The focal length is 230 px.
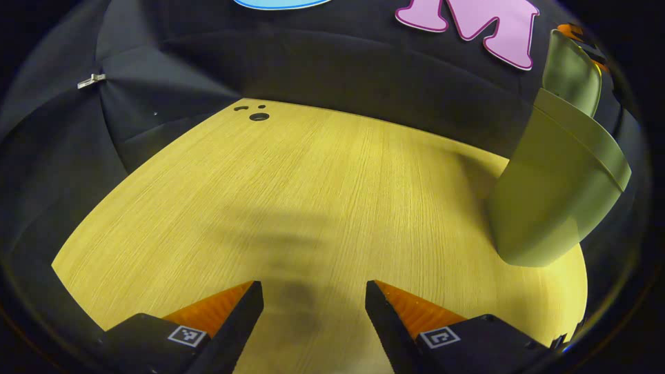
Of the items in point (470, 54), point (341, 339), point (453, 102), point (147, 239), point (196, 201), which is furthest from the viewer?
point (453, 102)

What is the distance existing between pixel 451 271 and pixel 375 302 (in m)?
0.195

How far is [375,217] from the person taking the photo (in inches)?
12.76

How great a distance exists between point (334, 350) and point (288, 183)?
284 millimetres

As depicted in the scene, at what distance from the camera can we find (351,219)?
31.5cm

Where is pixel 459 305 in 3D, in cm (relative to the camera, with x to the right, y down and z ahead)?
(17.2, 17.3, 21.5)

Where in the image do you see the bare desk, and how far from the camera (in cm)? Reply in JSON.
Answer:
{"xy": [299, 196], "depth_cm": 33.7}

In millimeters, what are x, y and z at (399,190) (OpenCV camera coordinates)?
(119, 7, 376)

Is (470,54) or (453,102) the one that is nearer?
(470,54)

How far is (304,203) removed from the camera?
32.7cm

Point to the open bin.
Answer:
[551, 203]

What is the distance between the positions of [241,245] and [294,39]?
1.710 feet

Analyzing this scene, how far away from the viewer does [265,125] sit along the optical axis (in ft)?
1.649

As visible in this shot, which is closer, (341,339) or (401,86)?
(341,339)

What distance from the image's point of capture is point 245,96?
23.01 inches

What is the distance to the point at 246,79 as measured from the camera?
1.749 ft

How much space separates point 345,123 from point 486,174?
39.6 centimetres

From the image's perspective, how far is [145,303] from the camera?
0.512 ft

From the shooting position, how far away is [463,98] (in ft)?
1.451
